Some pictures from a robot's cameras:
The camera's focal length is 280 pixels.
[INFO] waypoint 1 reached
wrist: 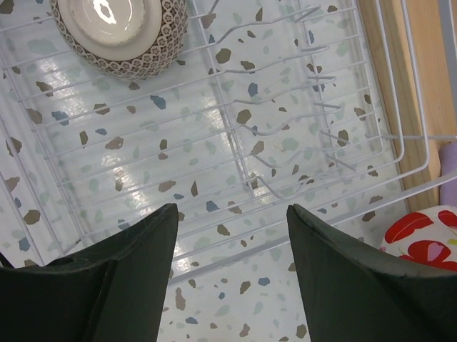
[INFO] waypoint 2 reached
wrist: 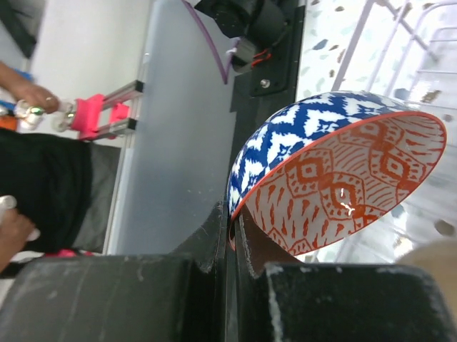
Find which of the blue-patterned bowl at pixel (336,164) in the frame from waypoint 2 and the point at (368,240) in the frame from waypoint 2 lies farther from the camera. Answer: point at (368,240) in the frame from waypoint 2
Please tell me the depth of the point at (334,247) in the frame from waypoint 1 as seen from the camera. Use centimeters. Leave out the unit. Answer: 8.6
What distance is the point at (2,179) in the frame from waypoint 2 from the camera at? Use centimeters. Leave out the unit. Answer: 76.4
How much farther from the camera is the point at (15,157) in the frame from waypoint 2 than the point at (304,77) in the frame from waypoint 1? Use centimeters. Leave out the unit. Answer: 47.7
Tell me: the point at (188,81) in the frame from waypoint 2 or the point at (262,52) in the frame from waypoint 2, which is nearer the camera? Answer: point at (262,52) in the frame from waypoint 2
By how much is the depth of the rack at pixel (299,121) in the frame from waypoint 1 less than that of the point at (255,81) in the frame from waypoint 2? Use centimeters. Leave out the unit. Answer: 10.2
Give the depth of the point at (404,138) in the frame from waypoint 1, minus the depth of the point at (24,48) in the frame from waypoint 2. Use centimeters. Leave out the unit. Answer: -158.6
